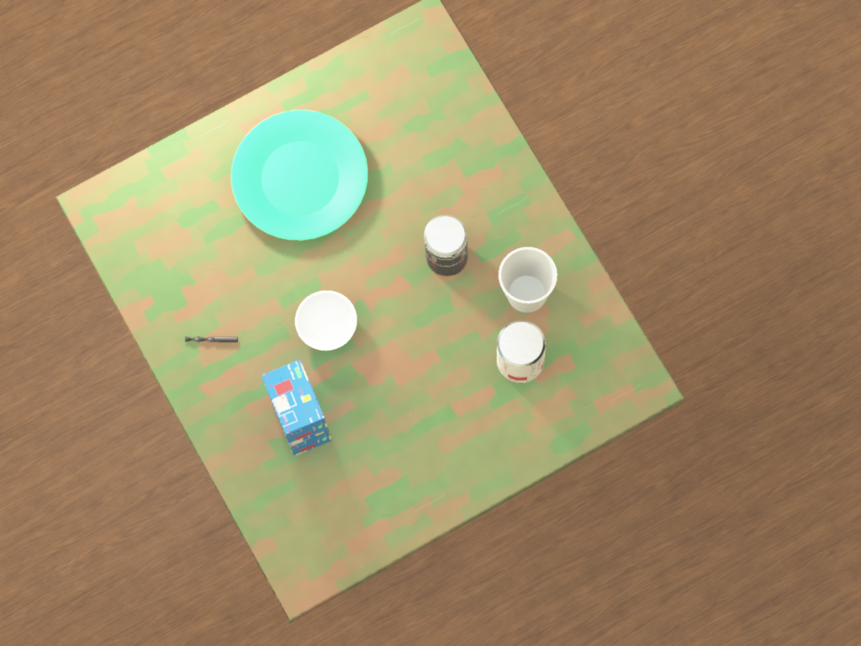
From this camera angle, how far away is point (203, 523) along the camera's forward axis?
468.9cm

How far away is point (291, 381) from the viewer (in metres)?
3.652

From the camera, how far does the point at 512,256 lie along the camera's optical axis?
12.348ft

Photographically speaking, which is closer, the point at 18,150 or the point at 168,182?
the point at 168,182

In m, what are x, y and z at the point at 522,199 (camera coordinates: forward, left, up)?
(3.885, -0.147, 0.196)

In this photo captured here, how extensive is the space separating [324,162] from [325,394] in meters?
0.379

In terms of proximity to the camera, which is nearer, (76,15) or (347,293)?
(347,293)

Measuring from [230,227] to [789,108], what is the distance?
1458mm

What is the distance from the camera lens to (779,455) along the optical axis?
15.399ft

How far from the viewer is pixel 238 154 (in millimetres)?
3895

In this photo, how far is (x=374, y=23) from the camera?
4944 millimetres

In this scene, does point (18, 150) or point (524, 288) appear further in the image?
point (18, 150)

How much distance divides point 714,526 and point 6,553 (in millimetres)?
1357

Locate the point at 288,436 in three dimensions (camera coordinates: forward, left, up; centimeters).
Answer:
(365.6, 21.2, -17.1)

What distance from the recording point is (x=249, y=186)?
12.765ft

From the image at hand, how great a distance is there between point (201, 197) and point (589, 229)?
1145 mm

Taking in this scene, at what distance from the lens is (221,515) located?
15.395 ft
